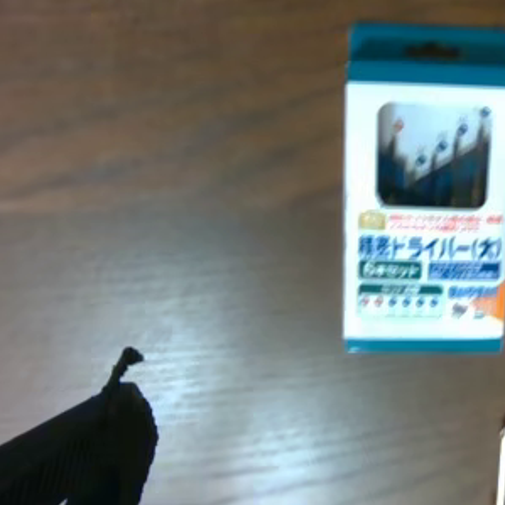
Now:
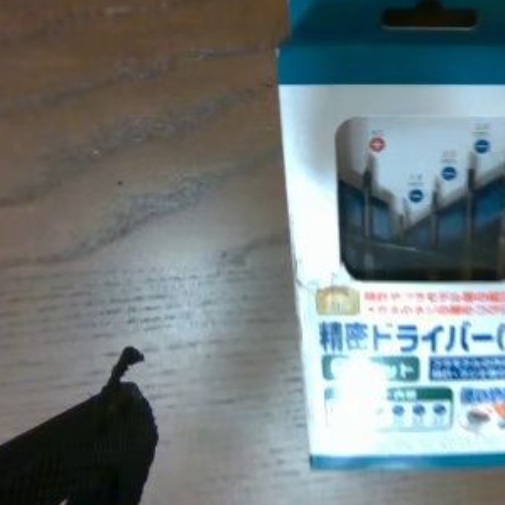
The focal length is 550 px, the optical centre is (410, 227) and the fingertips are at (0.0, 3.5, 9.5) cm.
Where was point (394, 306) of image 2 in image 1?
[406, 225]
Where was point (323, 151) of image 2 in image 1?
[370, 122]
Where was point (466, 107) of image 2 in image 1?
[455, 98]
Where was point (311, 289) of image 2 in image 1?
[356, 212]
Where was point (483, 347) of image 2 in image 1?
[463, 255]
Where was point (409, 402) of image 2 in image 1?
[414, 296]
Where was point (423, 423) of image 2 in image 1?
[422, 312]
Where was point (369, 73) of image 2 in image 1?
[399, 77]
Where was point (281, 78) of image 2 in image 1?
[349, 77]
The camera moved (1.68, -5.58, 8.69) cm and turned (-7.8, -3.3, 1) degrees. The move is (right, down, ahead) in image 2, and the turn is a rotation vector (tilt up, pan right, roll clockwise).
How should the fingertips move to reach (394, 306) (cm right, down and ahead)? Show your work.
In image 1: (406, 225)
Lens distortion: small
Without the rotation = (406, 225) rotated by (7.8, 3.3, -1) degrees = (437, 149)
Disparity in y = 149 - 306 = -157 px
Pixels from centre = 149 - 227 = -78 px
Depth = (focal length * move down - pixels from centre * move ahead) / disparity = (550 * (-5.58) - (-78) * 8.69) / (-157) = (-3069 - (-677.82)) / (-157) = -2391.18 / (-157) = 15.2 cm
Right of the camera = (x - centre x) * depth / focal length = (394 - 410) * 15.2 / 550 = -0.4 cm
Down from the camera = (y - centre y) * depth / focal length = (306 - 227) * 15.2 / 550 = 2.2 cm
Offset = (right, down, depth) - fingertips = (-0.4, 2.2, 15.2) - (0.0, 3.5, 9.5) = (-0.4, -1.3, 5.7) cm
Between the fingers? no
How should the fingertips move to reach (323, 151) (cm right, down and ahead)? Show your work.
In image 1: (370, 122)
Lens distortion: small
Without the rotation = (370, 122) rotated by (7.8, 3.3, -1) degrees = (398, 43)
Disparity in y = 43 - 151 = -108 px
Pixels from centre = 43 - 227 = -184 px
Depth = (focal length * move down - pixels from centre * move ahead) / disparity = (550 * (-5.58) - (-184) * 8.69) / (-108) = (-3069 - (-1598.96)) / (-108) = -1470.04 / (-108) = 13.6 cm
Right of the camera = (x - centre x) * depth / focal length = (323 - 410) * 13.6 / 550 = -2.2 cm
Down from the camera = (y - centre y) * depth / focal length = (151 - 227) * 13.6 / 550 = -1.9 cm
Offset = (right, down, depth) - fingertips = (-2.2, -1.9, 13.6) - (0.0, 3.5, 9.5) = (-2.2, -5.4, 4.1) cm
Between the fingers? no
